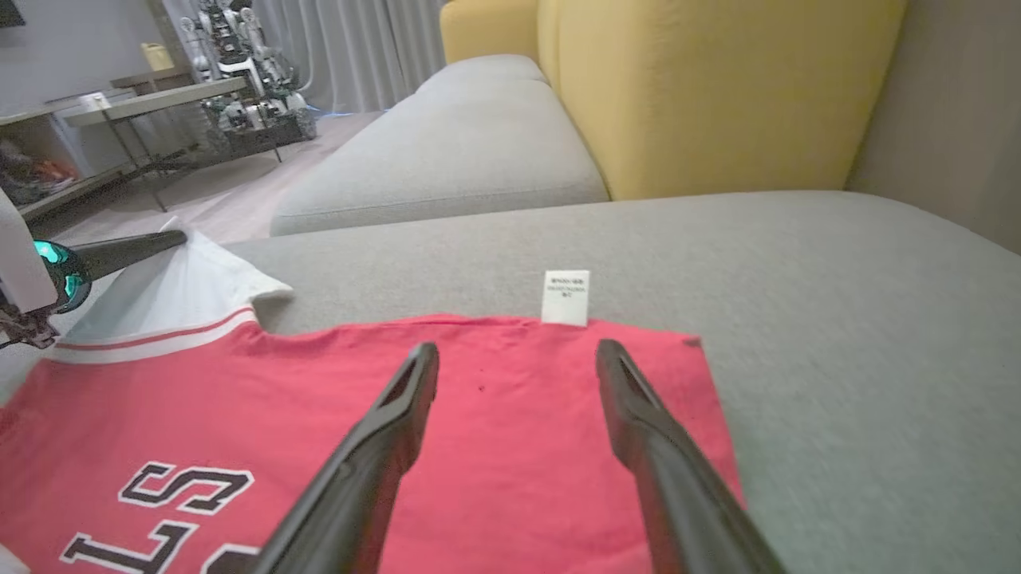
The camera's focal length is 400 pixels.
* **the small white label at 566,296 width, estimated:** 2.6 centimetres.
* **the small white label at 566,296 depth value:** 22.6 centimetres.
